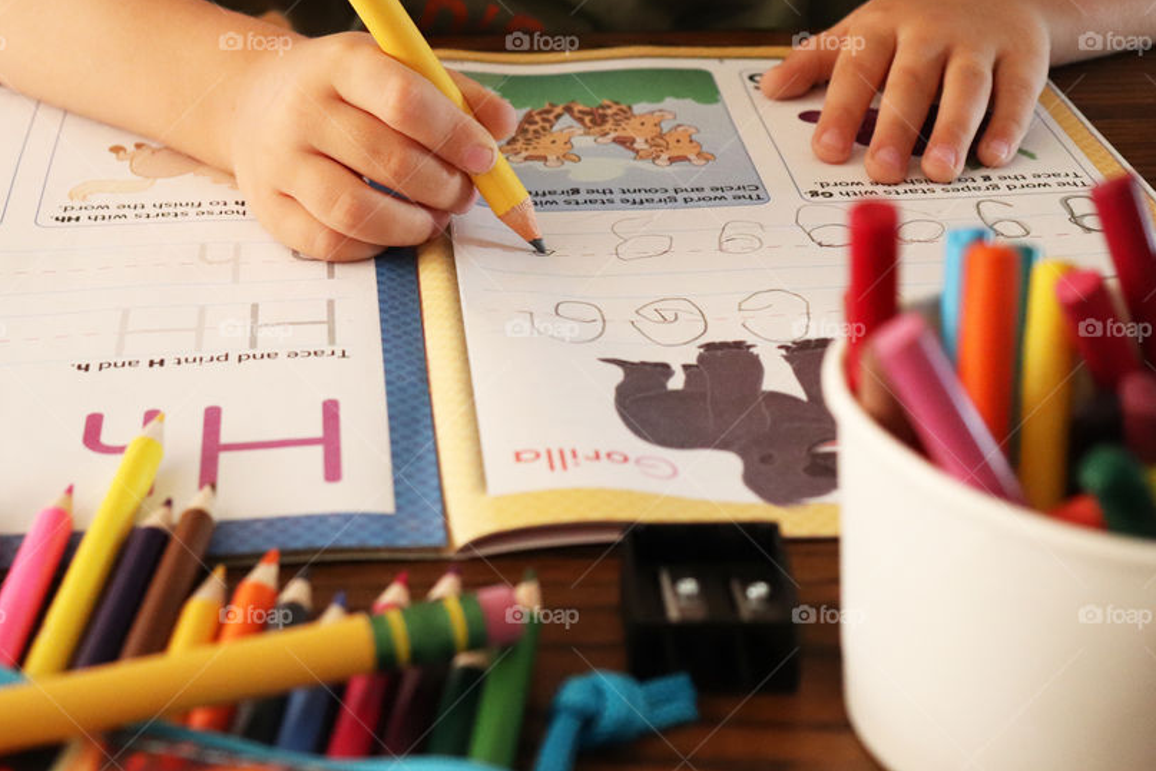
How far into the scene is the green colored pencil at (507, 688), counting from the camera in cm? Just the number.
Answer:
37
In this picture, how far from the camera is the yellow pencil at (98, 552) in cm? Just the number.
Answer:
40
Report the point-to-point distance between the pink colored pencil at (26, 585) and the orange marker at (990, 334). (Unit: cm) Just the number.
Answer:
20
